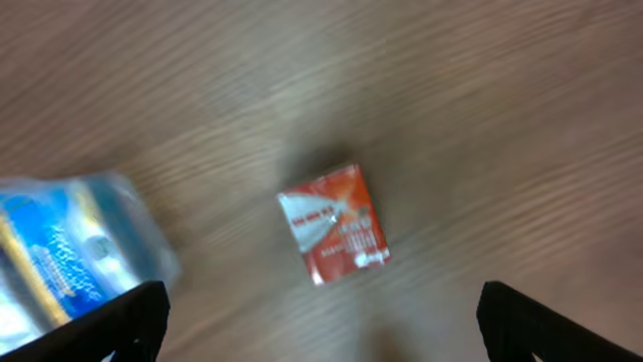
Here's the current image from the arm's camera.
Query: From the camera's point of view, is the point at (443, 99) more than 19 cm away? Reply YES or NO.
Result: YES.
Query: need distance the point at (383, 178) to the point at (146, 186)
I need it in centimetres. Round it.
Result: It's about 22 cm.
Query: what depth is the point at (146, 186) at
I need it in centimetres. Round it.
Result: Close to 30 cm.
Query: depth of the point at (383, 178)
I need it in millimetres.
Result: 296 mm or so.
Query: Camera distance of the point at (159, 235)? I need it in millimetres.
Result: It's 306 mm away.
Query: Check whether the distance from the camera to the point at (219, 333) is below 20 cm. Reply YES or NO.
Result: NO.
